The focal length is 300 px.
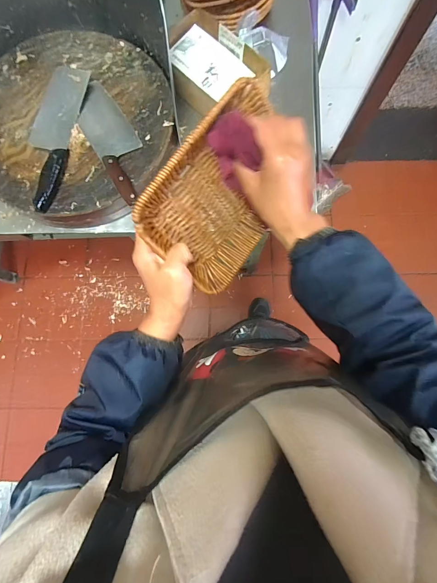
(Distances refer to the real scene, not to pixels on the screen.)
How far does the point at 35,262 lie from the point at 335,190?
4.939 feet

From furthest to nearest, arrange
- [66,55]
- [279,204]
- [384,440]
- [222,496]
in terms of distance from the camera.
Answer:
1. [66,55]
2. [279,204]
3. [384,440]
4. [222,496]

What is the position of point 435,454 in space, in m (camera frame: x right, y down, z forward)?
(0.134, 0.100, 0.179)

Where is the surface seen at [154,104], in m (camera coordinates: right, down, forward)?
(-0.133, -0.390, 0.625)

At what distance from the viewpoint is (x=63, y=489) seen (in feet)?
0.82

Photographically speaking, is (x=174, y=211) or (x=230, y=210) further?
(x=230, y=210)

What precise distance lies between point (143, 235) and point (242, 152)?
133 millimetres

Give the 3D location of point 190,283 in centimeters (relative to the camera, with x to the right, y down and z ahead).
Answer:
(-2.9, -0.8, 30.9)

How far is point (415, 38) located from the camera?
2.905 feet

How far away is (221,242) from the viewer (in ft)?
1.24

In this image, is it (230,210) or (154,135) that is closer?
(230,210)

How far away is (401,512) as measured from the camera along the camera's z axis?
15.6 cm

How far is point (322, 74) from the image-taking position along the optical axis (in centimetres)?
101.6

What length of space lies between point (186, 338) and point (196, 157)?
3.578 feet

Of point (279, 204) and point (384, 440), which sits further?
point (279, 204)

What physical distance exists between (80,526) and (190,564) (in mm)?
87

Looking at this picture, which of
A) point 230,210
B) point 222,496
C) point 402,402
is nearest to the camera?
point 222,496

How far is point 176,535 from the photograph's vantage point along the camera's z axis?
14.7 centimetres

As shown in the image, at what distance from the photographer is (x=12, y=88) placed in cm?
64.9

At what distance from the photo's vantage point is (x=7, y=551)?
19.0cm

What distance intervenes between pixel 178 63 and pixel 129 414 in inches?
27.43

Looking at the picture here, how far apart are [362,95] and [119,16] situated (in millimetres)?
861

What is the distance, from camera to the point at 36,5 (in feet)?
2.14
